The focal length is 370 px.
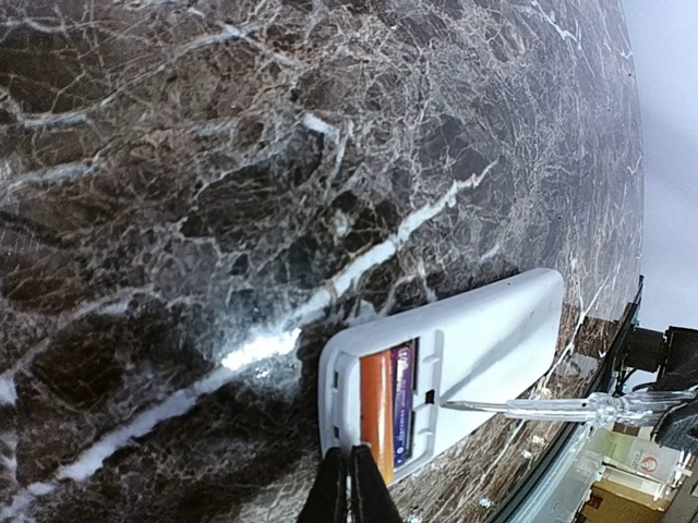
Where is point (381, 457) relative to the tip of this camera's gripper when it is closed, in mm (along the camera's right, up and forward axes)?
(9, 0, 2)

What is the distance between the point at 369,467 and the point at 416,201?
77 millimetres

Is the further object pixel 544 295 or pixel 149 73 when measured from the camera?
pixel 544 295

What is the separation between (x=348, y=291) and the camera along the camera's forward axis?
0.101 metres

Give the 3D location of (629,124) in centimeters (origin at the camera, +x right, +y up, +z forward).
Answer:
(37.5, 17.9, 36.0)

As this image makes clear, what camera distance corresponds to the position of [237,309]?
3.22 inches

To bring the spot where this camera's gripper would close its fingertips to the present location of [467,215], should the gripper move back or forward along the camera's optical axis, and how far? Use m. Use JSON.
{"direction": "forward", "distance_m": 0.039}

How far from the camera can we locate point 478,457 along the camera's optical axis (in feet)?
0.569

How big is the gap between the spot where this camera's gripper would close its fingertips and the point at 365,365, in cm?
2.9

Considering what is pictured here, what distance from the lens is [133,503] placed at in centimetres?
6.9

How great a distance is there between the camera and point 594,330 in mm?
305

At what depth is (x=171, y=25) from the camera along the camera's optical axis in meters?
0.062

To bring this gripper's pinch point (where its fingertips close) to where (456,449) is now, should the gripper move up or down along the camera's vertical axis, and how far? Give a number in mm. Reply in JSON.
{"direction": "down", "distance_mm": 34}

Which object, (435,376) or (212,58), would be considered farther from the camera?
(435,376)

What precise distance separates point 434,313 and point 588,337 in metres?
0.275

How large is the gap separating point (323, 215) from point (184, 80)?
46 millimetres

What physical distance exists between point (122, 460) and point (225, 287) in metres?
0.048

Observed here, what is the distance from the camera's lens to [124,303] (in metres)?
0.066

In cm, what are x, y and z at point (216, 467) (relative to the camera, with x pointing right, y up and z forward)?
(-3.2, -5.3, 8.2)

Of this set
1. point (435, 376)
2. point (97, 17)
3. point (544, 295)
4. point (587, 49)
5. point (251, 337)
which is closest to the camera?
point (97, 17)

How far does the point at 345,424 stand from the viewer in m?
0.090

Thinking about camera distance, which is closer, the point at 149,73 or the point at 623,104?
the point at 149,73

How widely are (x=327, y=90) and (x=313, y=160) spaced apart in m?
0.019

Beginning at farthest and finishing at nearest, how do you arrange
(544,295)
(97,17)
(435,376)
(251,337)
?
1. (544,295)
2. (435,376)
3. (251,337)
4. (97,17)

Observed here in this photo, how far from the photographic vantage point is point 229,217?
0.078 metres

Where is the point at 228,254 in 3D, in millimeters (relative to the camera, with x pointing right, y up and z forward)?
(-24, 2, 79)

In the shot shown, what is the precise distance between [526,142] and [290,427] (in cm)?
15.8
